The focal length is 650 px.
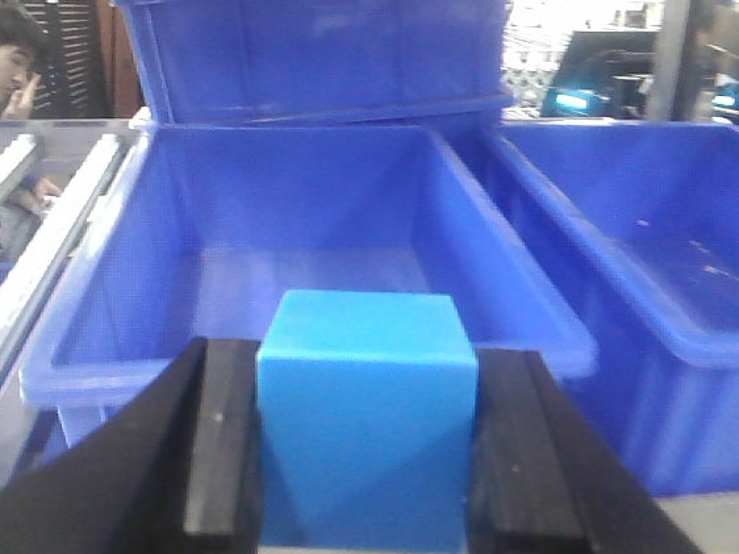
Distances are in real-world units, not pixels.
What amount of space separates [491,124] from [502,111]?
2.2 centimetres

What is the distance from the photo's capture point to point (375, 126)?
80.1cm

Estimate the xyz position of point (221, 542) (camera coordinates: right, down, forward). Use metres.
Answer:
(-0.018, 0.032, 0.081)

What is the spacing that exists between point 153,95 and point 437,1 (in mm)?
354

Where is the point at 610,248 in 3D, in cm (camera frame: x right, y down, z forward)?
(19.9, -2.4, 54.6)

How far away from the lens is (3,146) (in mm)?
1182

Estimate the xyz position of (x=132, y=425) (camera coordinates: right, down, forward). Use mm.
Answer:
(-31, 20, 86)

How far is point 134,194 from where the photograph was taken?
2.068 feet

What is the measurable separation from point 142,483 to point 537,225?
62.0cm

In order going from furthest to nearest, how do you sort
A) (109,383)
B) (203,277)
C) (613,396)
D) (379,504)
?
(203,277) → (613,396) → (109,383) → (379,504)

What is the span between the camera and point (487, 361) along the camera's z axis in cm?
10.6

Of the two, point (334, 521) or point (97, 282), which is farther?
point (97, 282)

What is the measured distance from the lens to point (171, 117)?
0.78 metres

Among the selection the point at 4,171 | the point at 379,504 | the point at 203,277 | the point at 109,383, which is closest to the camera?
the point at 379,504

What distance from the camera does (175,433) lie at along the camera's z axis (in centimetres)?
8.7

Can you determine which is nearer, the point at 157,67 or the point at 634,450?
the point at 634,450

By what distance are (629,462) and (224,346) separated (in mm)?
491

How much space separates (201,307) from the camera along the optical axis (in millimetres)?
734

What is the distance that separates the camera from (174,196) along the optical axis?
0.81 metres

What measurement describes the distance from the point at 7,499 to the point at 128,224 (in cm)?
56.4

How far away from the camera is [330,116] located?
80.5 centimetres

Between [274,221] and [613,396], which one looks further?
[274,221]

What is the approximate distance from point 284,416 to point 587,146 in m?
0.85
